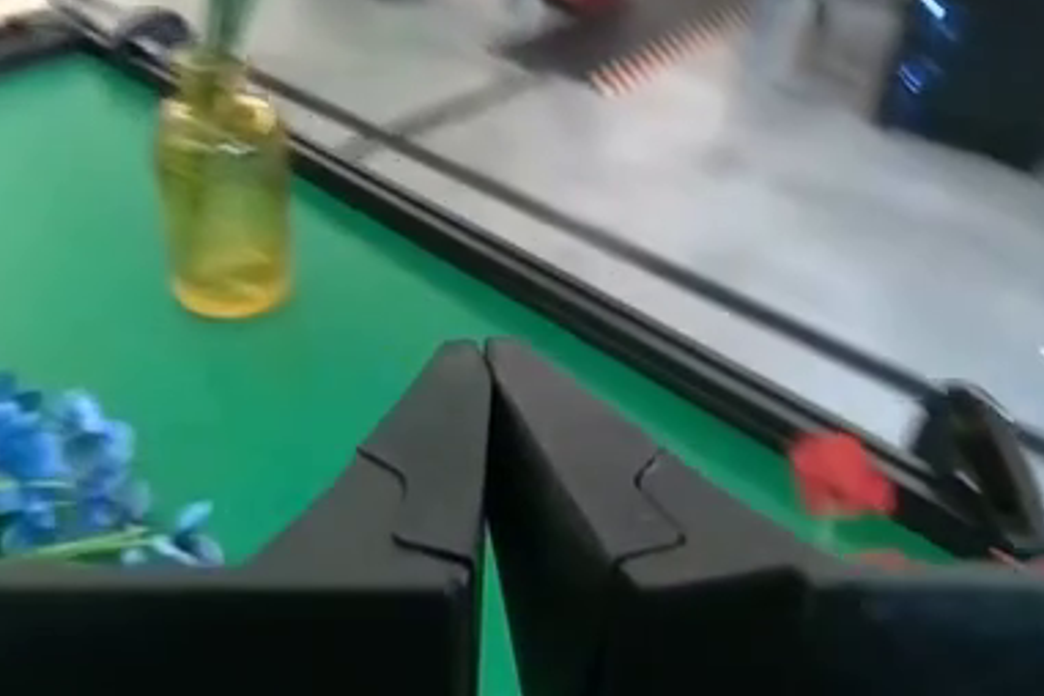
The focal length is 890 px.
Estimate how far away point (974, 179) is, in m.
2.233
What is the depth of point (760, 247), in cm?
199.0
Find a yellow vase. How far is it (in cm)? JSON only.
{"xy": [220, 130], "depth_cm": 41.9}
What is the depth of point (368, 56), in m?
2.839
